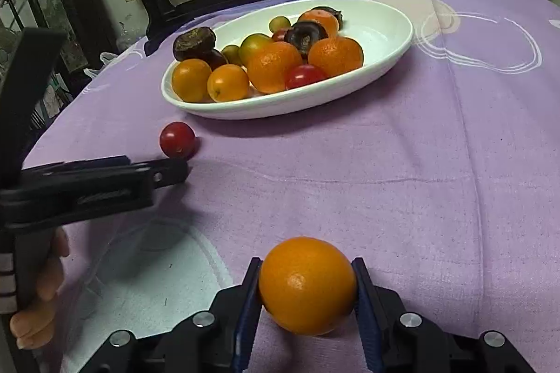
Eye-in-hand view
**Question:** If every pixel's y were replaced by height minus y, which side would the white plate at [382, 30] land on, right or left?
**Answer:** right

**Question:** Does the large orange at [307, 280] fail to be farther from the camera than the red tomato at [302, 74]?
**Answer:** yes

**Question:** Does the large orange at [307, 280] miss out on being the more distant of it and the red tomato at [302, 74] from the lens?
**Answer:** yes

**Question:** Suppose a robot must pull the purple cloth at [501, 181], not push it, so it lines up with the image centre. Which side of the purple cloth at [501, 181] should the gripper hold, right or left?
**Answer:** left

